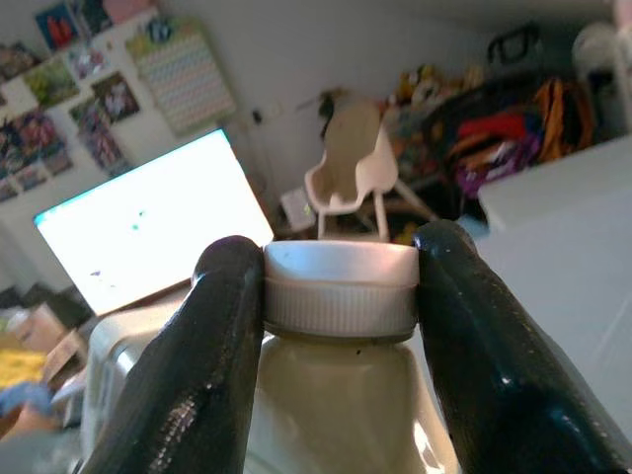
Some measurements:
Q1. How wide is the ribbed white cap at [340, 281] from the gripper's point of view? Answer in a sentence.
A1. The ribbed white cap at [340, 281] has a width of 2 centimeters.

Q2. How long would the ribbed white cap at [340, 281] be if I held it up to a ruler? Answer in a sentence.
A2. The estimate for the length of the ribbed white cap at [340, 281] is 3 centimeters.

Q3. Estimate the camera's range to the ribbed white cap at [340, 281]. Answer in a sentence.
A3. The ribbed white cap at [340, 281] appears at a camera distance of 8 centimeters.

